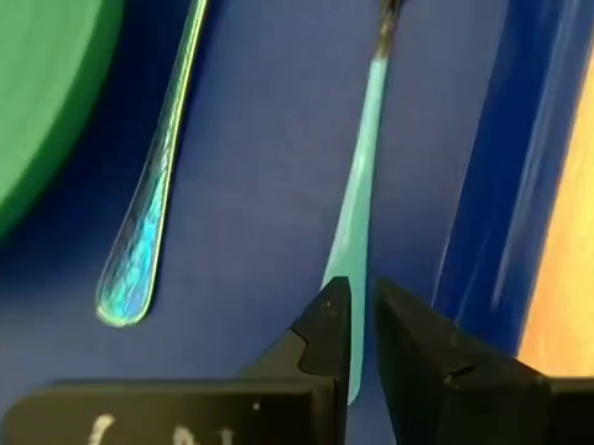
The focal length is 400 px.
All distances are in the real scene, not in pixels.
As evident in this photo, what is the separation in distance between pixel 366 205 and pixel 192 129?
0.218 ft

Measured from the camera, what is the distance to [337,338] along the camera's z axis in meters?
0.07

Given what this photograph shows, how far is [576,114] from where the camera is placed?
0.13m

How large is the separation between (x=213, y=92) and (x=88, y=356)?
4.07 inches

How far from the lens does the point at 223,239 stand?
5.50 inches

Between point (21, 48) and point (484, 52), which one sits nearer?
point (484, 52)

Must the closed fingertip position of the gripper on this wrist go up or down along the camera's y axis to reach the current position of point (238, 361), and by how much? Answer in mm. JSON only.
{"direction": "down", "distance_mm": 27}

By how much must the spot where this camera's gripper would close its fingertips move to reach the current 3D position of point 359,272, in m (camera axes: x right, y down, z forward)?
(0.003, -0.004, 0.024)

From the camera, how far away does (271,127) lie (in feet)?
0.46

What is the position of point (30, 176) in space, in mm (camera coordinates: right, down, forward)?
(-76, -13, 120)

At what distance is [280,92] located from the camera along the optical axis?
0.14 m

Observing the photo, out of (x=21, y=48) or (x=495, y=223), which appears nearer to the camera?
(x=495, y=223)

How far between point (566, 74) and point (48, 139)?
0.16 m

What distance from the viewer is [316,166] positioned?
0.14 m

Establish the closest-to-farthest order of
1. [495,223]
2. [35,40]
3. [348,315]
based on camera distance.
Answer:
[348,315]
[495,223]
[35,40]

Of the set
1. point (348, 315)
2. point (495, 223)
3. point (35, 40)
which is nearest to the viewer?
point (348, 315)

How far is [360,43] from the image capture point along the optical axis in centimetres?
13.7

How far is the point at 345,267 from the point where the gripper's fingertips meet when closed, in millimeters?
25

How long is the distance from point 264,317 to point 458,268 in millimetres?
66

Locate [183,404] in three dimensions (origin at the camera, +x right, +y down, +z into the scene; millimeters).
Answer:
(-10, 16, 36)

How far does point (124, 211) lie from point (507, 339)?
5.39 inches

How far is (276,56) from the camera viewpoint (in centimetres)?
14.0

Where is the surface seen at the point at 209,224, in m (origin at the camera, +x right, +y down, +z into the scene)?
(-0.030, 0.001, 0.141)

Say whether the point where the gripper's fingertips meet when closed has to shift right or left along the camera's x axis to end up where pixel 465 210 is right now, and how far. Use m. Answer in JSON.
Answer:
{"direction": "right", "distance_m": 0.037}

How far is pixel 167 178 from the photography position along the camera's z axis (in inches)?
5.64

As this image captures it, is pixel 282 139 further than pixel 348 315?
Yes

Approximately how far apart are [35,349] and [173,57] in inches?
4.55
